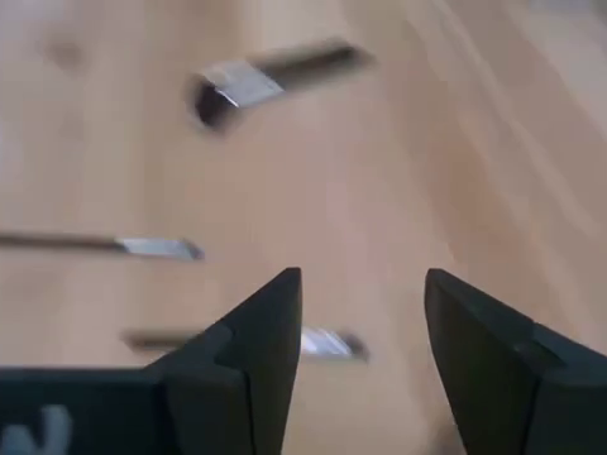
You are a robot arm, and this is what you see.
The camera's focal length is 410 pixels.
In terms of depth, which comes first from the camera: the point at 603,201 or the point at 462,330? point at 462,330
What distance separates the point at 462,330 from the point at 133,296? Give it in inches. 8.7
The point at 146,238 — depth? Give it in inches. 10.8
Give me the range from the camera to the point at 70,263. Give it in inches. 10.7
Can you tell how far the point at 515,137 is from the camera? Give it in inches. 11.5
